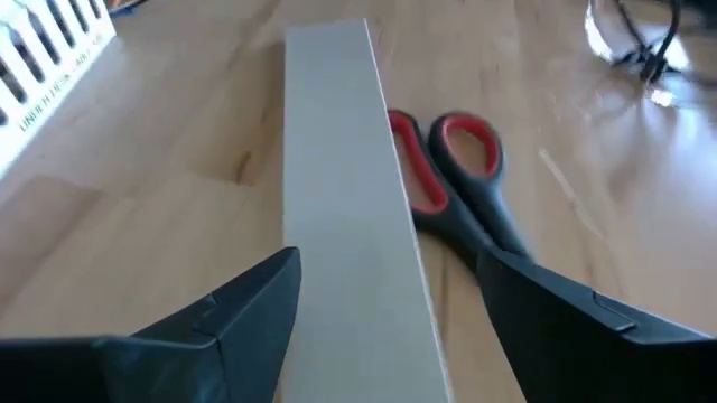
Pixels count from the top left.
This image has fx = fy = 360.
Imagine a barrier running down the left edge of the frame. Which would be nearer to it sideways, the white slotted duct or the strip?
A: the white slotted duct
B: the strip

A

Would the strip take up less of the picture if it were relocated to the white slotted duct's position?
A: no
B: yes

B

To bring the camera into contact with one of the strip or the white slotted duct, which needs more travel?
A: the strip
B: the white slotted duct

B

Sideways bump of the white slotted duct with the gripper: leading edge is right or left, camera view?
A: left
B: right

A

